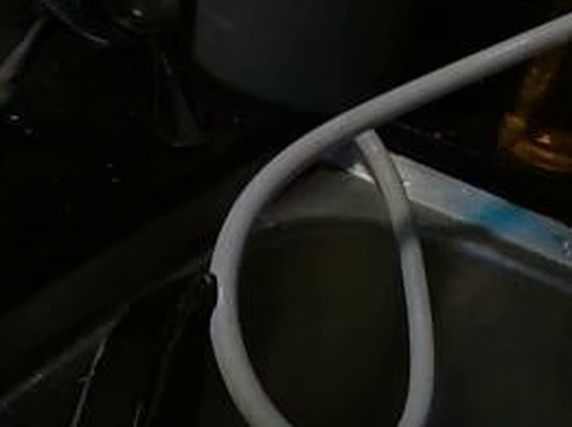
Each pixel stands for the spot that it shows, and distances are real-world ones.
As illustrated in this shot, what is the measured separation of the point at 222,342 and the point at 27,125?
0.425ft

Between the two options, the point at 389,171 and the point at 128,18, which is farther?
the point at 128,18

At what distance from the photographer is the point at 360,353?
415mm

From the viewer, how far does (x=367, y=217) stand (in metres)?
0.412

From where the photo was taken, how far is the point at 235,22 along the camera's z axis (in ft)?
1.379

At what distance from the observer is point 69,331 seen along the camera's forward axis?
0.983 ft

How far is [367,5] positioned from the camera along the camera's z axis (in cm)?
40.3

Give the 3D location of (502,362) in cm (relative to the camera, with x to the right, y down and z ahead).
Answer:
(10.4, 7.1, 42.4)

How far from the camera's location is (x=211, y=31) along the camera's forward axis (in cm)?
43.3

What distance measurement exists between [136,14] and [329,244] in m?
0.175

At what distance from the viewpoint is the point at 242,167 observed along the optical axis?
385 mm

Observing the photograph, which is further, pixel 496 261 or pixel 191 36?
pixel 191 36

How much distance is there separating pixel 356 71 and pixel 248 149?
0.227ft

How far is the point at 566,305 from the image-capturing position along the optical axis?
0.402 m

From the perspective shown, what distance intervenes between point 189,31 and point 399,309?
0.192 metres

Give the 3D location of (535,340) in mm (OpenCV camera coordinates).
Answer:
(118, 59, 413)

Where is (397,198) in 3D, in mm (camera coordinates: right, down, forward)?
(52, -8, 411)

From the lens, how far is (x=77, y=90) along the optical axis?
398mm

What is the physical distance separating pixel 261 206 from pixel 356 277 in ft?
0.319

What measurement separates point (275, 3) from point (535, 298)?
18.3 centimetres

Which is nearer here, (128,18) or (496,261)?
(496,261)
